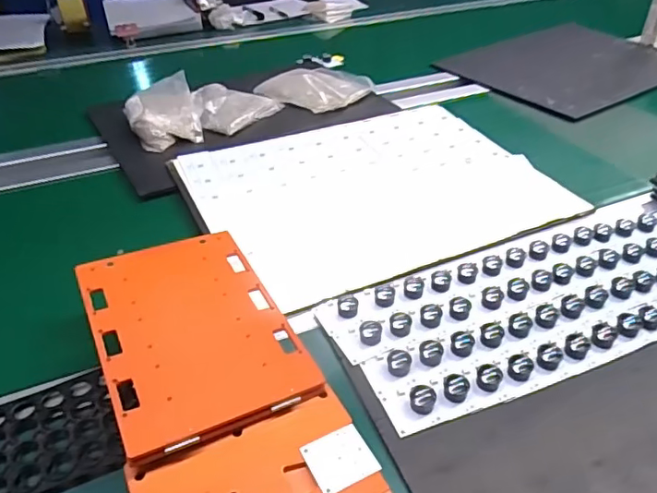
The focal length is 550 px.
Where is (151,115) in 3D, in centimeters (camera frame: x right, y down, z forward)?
(-27.7, -20.5, 86.0)

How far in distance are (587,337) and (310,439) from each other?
288 mm

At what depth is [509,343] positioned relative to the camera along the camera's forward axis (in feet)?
1.760

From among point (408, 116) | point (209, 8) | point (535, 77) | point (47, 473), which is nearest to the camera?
point (47, 473)

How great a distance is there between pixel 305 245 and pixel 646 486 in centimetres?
41.8

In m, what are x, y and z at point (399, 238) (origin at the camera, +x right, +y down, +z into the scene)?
(0.088, -0.010, 0.680)

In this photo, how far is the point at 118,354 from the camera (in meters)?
0.461

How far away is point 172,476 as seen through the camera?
402 mm

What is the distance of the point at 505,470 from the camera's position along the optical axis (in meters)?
0.436

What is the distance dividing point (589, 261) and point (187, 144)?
605 mm

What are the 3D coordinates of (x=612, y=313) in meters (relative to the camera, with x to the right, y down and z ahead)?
(0.292, 0.069, 0.565)

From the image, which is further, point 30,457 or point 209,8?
point 209,8

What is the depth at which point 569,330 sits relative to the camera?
549 millimetres

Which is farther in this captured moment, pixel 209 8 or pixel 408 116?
pixel 209 8

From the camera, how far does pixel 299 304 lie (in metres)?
0.591

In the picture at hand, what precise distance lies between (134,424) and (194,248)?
212 mm

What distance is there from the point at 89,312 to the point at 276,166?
0.382 meters

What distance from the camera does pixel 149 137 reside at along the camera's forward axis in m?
0.856

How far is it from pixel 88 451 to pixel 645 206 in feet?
2.419

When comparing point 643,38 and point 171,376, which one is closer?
point 171,376

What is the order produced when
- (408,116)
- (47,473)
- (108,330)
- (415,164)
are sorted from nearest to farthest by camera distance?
(47,473) < (108,330) < (415,164) < (408,116)

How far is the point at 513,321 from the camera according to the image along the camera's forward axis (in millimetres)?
544

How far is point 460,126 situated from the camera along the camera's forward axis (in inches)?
35.74
